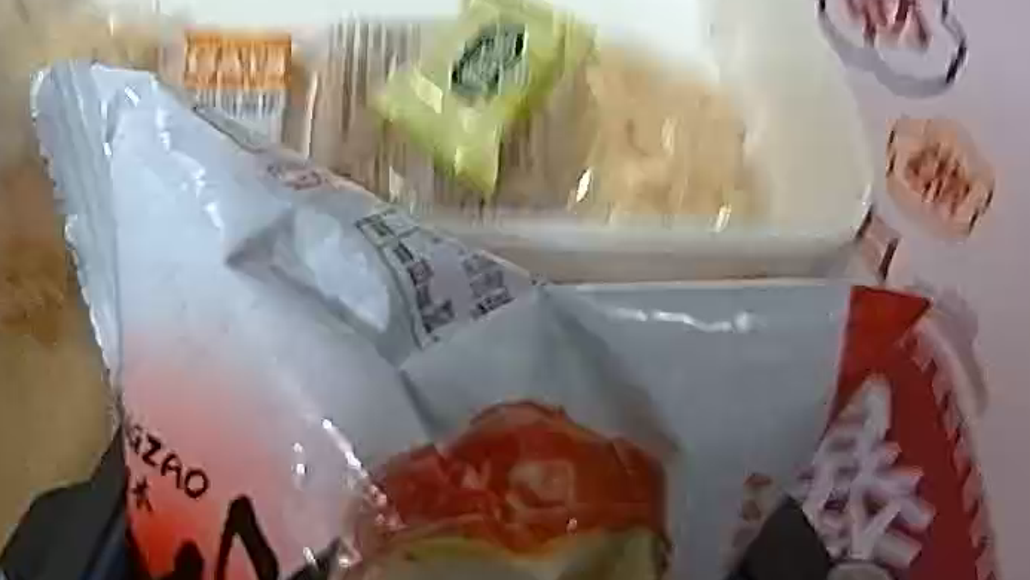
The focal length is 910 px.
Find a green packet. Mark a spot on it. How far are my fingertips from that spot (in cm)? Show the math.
Where the fingertips would meet: at (420, 417), depth ≈ 12.9 cm
Green packet: at (480, 73), depth ≈ 28.4 cm
Forward = object depth − fingertip depth = 28.4 − 12.9 = 15.5 cm
Right of the fingertips ≈ 2.0 cm
Down from the fingertips ≈ -6.6 cm
Straight-line distance = √(forward² + right² + down²) = √(15.5² + 2.0² + (-6.6)²) = 17.0 cm
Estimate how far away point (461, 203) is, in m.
0.27
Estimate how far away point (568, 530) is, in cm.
6.7
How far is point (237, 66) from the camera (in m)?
0.34
